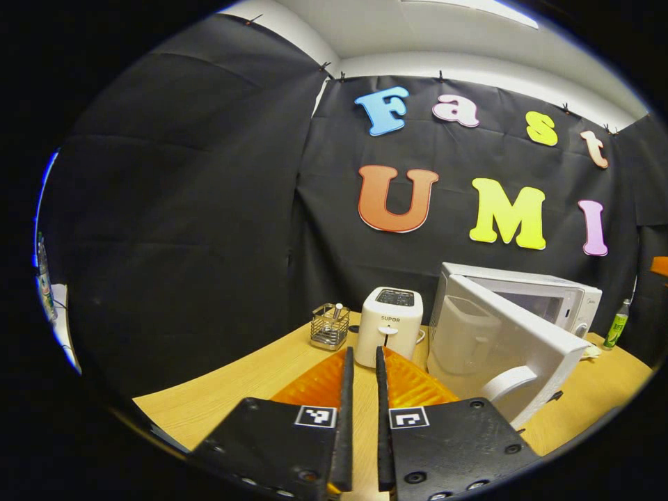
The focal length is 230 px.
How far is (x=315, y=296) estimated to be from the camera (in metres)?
0.841

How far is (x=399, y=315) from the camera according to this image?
0.351 m

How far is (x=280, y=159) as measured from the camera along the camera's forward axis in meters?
0.752

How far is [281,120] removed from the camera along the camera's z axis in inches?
28.17

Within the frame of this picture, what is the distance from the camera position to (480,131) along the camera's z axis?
2.174 feet

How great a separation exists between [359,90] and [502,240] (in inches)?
40.76

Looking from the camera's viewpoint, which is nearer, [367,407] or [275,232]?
[367,407]

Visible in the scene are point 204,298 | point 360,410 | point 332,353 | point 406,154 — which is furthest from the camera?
point 406,154

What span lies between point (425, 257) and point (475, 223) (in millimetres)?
243

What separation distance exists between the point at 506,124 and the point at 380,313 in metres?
1.038

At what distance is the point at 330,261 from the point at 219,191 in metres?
0.486

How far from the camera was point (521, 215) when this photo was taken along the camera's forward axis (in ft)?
2.014

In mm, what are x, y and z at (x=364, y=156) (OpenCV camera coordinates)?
(107, -426, 814)

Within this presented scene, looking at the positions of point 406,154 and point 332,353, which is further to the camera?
point 406,154

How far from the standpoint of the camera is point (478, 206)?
0.683 meters

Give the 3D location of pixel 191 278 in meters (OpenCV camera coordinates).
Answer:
(-0.447, 0.093, 0.584)

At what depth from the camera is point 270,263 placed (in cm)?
77.3

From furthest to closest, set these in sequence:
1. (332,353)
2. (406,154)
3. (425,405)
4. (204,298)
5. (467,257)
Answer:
(406,154) → (467,257) → (204,298) → (332,353) → (425,405)

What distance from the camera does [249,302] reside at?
2.371 feet

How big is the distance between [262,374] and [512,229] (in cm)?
91.0

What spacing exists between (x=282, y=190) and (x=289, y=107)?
413mm

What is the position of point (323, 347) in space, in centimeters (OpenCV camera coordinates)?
(-2.9, 23.3, 43.5)
